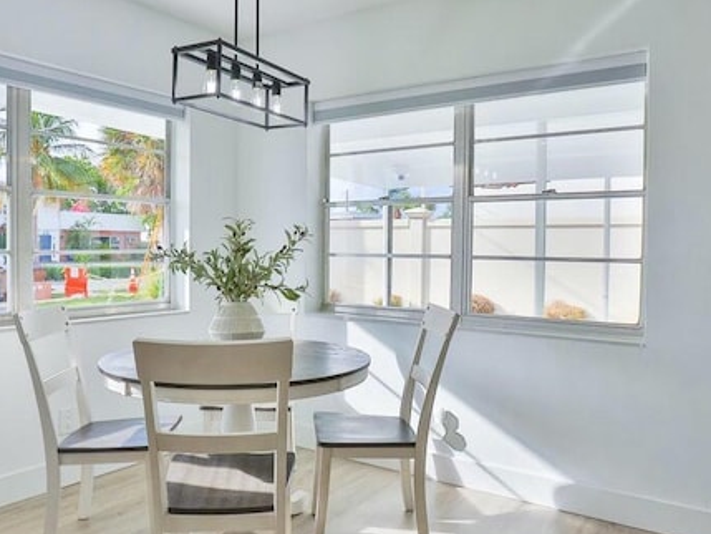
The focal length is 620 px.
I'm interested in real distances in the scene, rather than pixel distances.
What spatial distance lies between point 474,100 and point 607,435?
5.81 feet

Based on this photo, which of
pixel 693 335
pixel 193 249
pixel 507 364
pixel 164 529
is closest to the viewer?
pixel 164 529

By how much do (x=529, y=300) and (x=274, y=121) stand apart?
6.62ft

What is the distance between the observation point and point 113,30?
335 cm

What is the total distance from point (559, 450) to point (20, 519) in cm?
250

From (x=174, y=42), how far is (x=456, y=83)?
67.7 inches

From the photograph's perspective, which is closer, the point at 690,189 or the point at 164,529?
the point at 164,529

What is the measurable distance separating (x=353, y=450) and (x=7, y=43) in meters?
2.41

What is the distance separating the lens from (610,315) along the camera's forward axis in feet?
9.72

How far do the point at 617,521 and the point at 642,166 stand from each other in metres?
1.63

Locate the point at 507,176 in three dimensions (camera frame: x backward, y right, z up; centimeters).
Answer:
(-324, 80, 47)

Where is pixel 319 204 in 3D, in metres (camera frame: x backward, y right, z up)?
(-3.94, -0.23, 0.40)

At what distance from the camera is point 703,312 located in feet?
8.59

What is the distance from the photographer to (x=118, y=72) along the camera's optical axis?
3380 millimetres

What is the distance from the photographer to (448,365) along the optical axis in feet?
10.8

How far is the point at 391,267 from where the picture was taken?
3.68 meters

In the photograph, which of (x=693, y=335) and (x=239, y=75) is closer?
(x=239, y=75)

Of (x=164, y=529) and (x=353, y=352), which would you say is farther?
(x=353, y=352)

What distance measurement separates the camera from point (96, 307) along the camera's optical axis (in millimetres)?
3450

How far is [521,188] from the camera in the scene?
3.20 m

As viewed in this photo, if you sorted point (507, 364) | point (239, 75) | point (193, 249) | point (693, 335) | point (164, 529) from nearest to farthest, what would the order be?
point (164, 529) < point (239, 75) < point (693, 335) < point (507, 364) < point (193, 249)

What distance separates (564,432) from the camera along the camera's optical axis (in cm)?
295

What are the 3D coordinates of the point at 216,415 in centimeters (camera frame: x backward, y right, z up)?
(-279, -63, -67)
